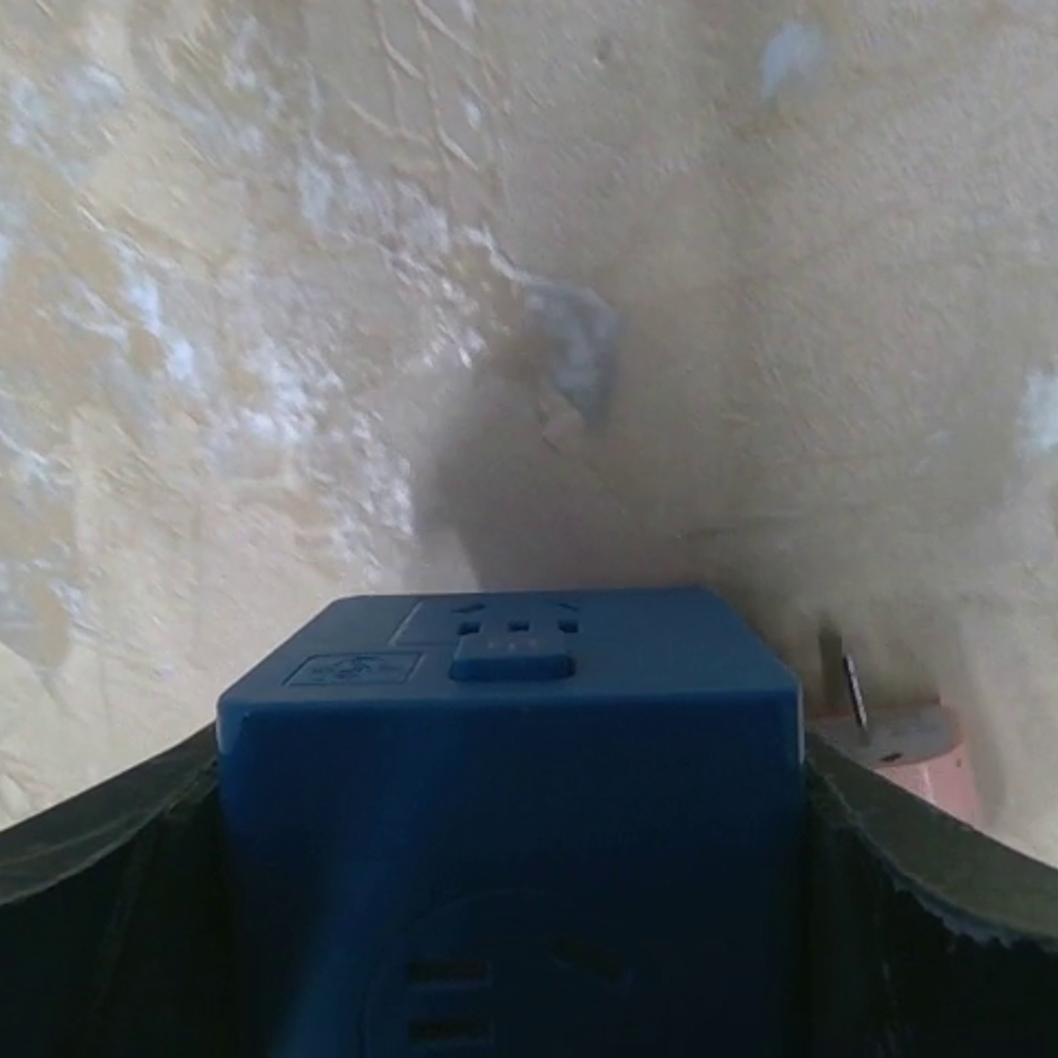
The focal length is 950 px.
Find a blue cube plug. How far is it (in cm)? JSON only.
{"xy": [512, 759], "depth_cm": 9.0}
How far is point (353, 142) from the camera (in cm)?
13.3
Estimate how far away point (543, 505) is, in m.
0.158
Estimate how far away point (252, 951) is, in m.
0.092
